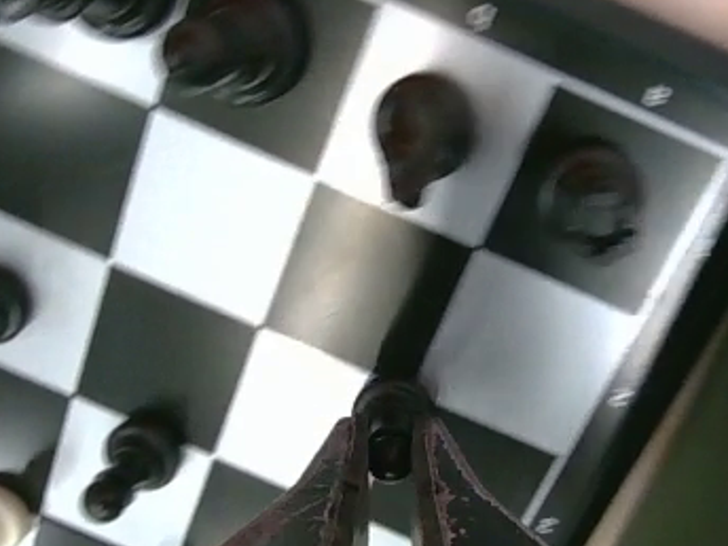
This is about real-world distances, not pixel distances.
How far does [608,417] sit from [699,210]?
4.2 cm

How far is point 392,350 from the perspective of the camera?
0.517ft

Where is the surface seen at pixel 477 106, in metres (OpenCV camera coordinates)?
(0.019, -0.028, 0.141)

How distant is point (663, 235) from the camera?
0.142 meters

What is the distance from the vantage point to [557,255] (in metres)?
0.146

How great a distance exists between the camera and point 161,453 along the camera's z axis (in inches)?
6.54

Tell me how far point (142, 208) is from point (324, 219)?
35 mm

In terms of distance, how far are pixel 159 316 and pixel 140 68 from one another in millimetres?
46

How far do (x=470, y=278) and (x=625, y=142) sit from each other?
1.40 inches

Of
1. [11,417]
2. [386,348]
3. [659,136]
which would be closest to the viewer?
[659,136]

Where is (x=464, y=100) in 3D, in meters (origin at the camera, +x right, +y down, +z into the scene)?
(0.017, -0.029, 0.141)

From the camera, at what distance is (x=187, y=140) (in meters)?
0.153

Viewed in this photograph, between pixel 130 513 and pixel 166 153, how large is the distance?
7.9 centimetres

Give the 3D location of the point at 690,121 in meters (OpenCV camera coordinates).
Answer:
(0.054, -0.025, 0.136)

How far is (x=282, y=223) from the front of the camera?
15.4cm

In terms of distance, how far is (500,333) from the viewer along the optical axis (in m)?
0.153

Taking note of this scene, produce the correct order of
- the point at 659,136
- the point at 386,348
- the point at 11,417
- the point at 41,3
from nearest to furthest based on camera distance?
the point at 41,3 < the point at 659,136 < the point at 386,348 < the point at 11,417

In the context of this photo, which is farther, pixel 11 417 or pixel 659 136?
pixel 11 417

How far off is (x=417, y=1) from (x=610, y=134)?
0.039m

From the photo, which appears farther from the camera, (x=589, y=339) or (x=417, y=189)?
(x=589, y=339)

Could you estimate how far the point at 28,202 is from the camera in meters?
0.162

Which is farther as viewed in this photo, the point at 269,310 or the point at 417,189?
the point at 269,310

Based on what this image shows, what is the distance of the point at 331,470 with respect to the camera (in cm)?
11.2
